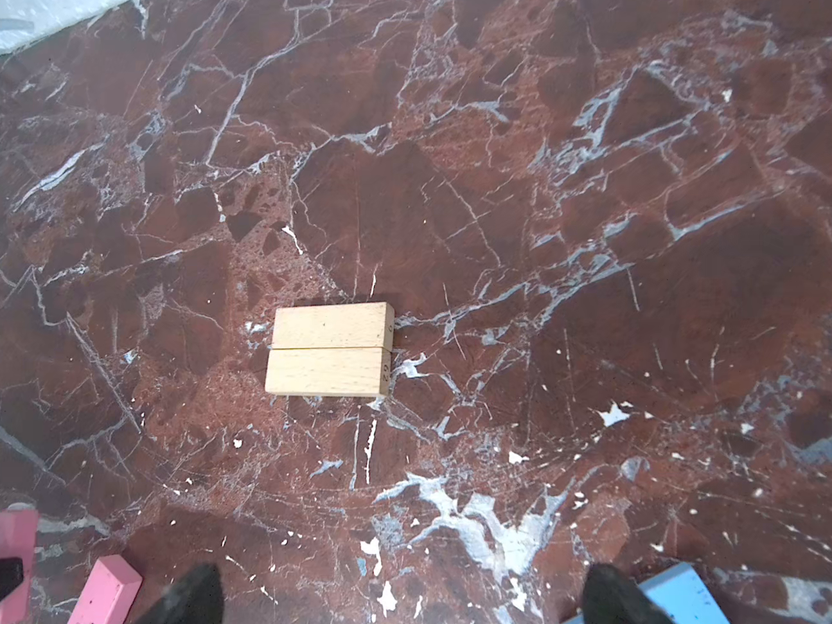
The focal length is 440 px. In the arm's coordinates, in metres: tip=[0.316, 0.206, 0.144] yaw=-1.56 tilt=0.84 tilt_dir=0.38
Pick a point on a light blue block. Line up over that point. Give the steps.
Light blue block: pixel (690, 608)
Where the gripper would land: (495, 525)
Error right in the picture ≈ 0.076 m
Error up in the picture ≈ -0.025 m
Picture right, in the arm's axes = (cos(yaw), sin(yaw)) = (cos(-1.56), sin(-1.56)) = (0.011, -1.000)
Picture up, in the arm's axes = (-sin(yaw), cos(yaw)) = (1.000, 0.011)
Move = error right * picture right + error up * picture up = 0.076 * (0.011, -1.000) + (-0.025) * (1.000, 0.011) = (-0.024, -0.076) m
New position = tip + move = (0.316, 0.206) + (-0.024, -0.076) = (0.292, 0.130) m
Distance to move = sqrt((-0.024)^2 + (-0.076)^2) = 0.080 m
Lined up before moving (within 0.02 m)? 0.080 >= 0.02, so no
